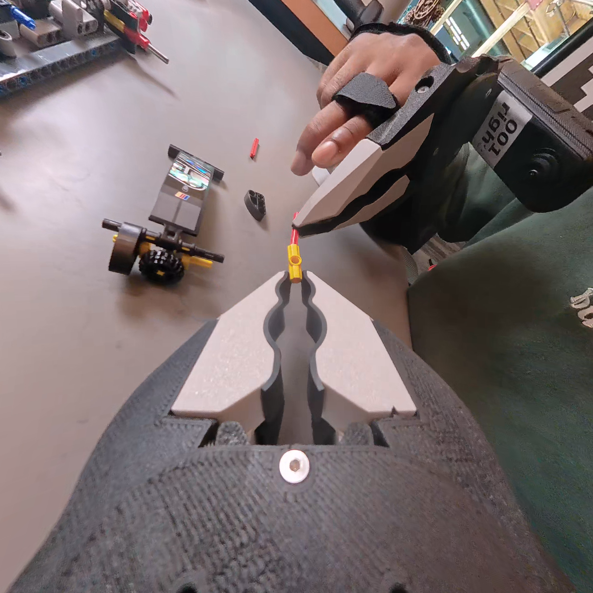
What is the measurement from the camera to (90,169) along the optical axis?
0.472 ft

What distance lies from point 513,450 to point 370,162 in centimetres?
22.7

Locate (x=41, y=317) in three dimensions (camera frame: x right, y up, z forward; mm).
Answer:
(-107, -9, 104)

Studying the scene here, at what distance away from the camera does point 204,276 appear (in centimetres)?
15.7

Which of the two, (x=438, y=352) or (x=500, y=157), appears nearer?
(x=500, y=157)

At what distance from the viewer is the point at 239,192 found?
0.21 metres

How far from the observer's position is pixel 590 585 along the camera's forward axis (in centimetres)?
14.3

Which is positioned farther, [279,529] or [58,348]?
[58,348]

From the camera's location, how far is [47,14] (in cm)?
15.9

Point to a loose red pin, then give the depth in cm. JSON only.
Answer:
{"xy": [254, 148], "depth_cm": 24.3}

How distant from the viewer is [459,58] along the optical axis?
4171 mm

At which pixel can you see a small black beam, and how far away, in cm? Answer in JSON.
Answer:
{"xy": [255, 200], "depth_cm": 20.6}

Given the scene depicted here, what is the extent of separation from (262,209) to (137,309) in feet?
0.40

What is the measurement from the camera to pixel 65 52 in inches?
6.11

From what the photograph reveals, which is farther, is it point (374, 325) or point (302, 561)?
point (374, 325)

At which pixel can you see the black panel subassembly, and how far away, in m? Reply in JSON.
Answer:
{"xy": [166, 221], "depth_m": 0.128}

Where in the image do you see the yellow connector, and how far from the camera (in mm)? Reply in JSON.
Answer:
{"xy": [294, 262], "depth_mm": 148}

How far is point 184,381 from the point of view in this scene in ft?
0.23

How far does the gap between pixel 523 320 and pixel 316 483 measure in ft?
0.81

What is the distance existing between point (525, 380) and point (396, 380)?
19.6 centimetres

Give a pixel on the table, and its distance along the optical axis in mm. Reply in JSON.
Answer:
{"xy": [80, 321], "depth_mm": 111}

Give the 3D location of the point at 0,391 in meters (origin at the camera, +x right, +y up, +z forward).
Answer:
(-0.106, -0.034, 0.089)
